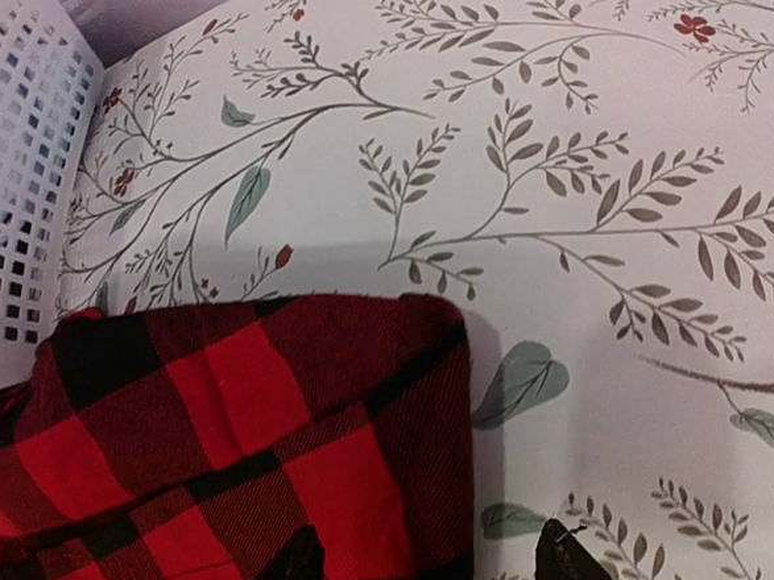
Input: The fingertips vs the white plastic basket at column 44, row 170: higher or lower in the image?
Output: In the image, the fingertips appear lower than the white plastic basket at column 44, row 170.
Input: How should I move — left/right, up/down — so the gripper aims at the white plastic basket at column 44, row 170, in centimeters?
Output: Approximately 19.4 centimeters to the left and 8.4 centimeters up.
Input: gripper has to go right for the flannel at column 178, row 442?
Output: no
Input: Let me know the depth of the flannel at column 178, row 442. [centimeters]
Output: I'd estimate 12.4 centimeters.
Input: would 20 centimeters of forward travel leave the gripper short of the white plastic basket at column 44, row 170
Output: no
